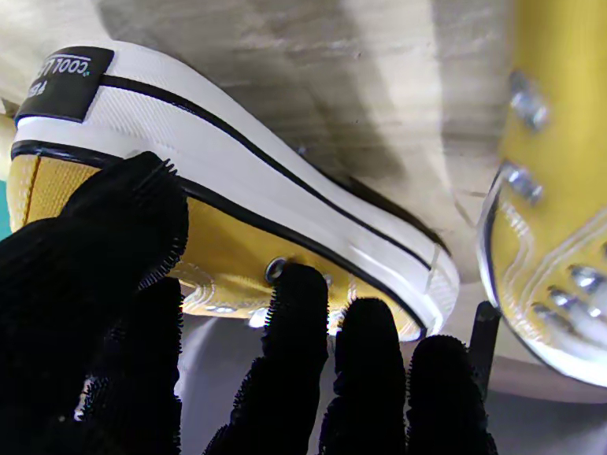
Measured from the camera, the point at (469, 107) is one hundred twenty-five millimetres away.
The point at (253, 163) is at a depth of one hundred thirty millimetres.
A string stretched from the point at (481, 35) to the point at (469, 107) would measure twenty-six millimetres.
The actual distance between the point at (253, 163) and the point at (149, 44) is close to fifty-one millimetres.
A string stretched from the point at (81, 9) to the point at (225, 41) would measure forty-eight millimetres.
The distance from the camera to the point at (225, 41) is one hundred twenty-one millimetres.
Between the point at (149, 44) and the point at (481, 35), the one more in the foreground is the point at (481, 35).
